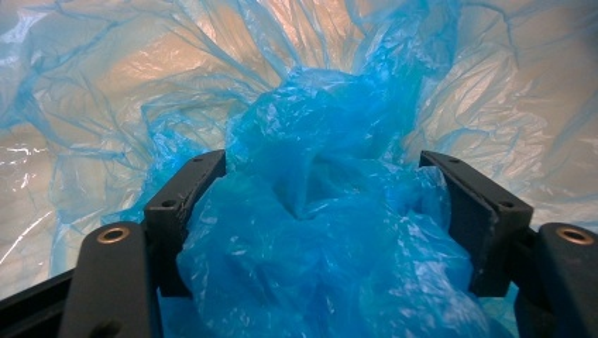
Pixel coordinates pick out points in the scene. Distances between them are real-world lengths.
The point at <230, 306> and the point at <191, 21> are 15 centimetres apart.
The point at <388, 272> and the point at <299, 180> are 4 centimetres apart.
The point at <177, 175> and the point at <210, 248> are 3 centimetres apart.
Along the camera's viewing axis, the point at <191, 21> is 16 centimetres out.
